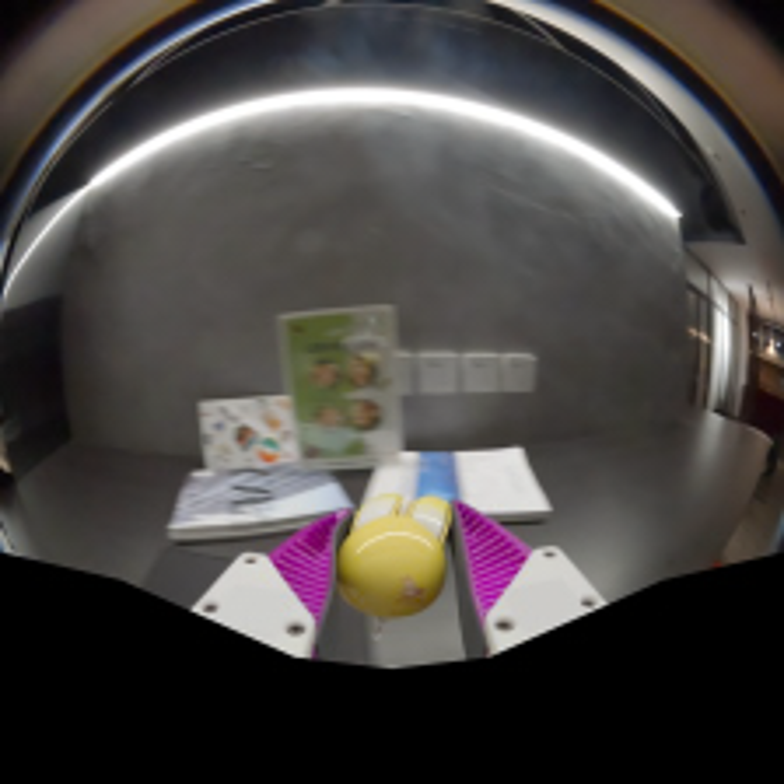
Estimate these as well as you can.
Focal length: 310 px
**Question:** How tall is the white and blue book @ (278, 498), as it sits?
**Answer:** around 0.021 m

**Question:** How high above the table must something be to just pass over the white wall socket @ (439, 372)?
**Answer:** around 0.229 m

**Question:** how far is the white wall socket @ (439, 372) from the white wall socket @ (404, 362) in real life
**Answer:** around 0.081 m

